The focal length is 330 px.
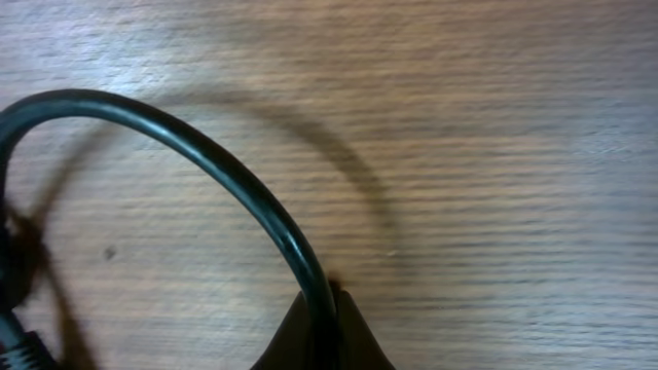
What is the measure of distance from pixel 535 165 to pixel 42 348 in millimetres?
158

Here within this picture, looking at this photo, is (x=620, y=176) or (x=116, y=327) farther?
(x=116, y=327)

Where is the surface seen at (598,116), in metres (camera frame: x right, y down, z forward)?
(0.065, -0.016, 0.078)

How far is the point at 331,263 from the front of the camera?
9.5 centimetres

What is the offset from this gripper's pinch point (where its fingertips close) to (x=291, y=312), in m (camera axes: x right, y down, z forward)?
(-0.008, -0.005, -0.018)

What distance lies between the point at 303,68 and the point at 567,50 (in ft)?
0.200

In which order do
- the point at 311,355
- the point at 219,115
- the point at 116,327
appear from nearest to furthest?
the point at 311,355
the point at 219,115
the point at 116,327

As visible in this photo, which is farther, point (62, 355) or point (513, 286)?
point (62, 355)

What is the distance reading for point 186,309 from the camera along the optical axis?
0.104 metres

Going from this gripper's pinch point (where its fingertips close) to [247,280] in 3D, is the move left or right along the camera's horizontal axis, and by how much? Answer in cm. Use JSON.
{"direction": "left", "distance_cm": 2.3}

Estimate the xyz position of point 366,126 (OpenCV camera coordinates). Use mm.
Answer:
(10, -15, 84)

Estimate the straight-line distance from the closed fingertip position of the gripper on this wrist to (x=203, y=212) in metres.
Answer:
0.044

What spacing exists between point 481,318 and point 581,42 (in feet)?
0.244

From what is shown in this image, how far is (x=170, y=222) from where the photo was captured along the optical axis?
0.097 meters

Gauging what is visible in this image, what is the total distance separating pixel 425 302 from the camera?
3.76 inches

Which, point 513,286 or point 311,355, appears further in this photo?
point 513,286

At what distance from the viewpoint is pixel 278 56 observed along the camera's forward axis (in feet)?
0.269

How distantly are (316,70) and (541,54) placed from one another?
52 millimetres

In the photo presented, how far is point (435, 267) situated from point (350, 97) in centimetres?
5.2

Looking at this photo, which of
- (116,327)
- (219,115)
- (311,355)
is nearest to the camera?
(311,355)

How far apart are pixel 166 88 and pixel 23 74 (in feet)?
0.134

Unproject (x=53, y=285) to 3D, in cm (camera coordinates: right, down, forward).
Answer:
(-8.8, 3.3, 10.7)

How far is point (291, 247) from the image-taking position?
0.071 metres

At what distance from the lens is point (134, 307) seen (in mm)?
106

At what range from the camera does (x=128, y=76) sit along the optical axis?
0.286 feet

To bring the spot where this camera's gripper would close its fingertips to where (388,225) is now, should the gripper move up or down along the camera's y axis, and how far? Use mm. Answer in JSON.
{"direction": "up", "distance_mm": 24}

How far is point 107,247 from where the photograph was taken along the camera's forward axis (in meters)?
0.101
